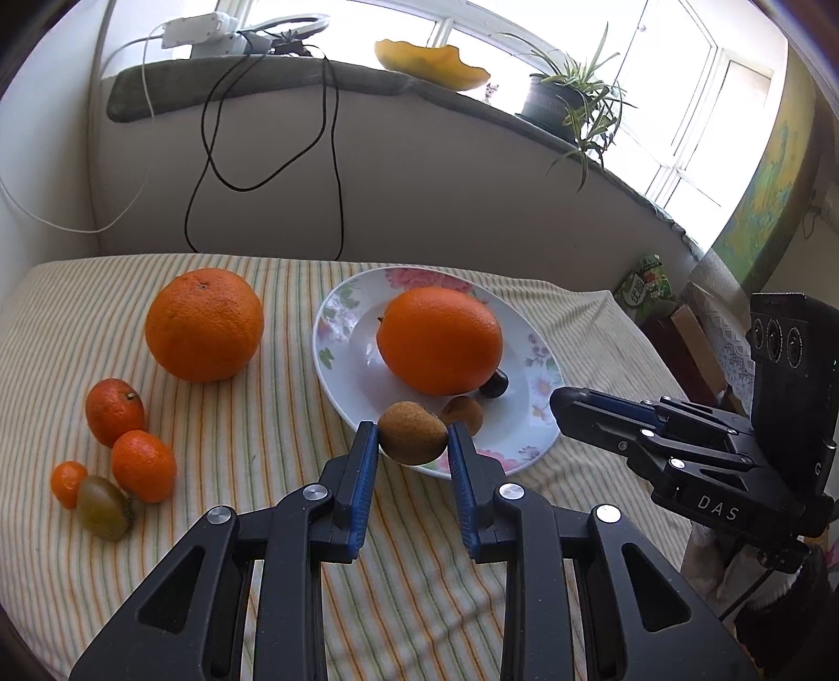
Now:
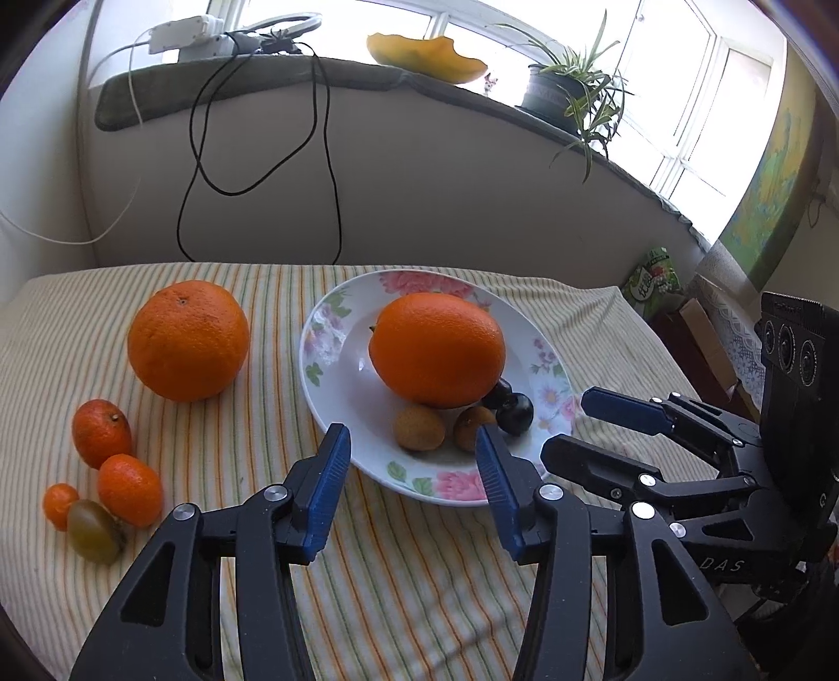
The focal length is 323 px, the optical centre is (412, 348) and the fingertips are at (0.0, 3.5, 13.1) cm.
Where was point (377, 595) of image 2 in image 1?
[382, 568]
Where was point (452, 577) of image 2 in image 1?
[453, 552]
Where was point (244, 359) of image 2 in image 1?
[258, 343]
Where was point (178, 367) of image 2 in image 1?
[197, 348]
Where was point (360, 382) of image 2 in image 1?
[368, 368]
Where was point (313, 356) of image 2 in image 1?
[325, 342]
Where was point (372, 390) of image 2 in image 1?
[379, 376]
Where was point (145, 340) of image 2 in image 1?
[166, 321]
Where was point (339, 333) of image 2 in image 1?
[348, 323]
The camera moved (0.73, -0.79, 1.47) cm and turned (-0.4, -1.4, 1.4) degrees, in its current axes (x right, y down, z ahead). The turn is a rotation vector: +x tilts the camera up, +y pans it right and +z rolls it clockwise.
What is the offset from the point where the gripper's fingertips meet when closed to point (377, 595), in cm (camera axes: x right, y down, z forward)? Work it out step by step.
Match in image 1: (382, 568)
Lens distortion: too large to triangulate
Depth by eye ~ 11.3 cm
Right of the camera ~ -1.6 cm
Down from the camera ~ 11.2 cm
From the fingertips = (right, down, depth) - fingertips = (-1.6, 11.2, 11.3) - (0.0, 3.5, 13.1) = (-1.6, 7.7, -1.8) cm
Is that point where the fingertips would close? no
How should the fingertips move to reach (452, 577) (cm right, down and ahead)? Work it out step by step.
Match in image 1: (453, 552)
Lens distortion: too large to triangulate
Depth by eye ~ 12.6 cm
Right of the camera ~ 1.9 cm
Down from the camera ~ 11.1 cm
From the fingertips = (right, down, depth) - fingertips = (1.9, 11.1, 12.6) - (0.0, 3.5, 13.1) = (1.9, 7.6, -0.5) cm
Is that point where the fingertips would close? no
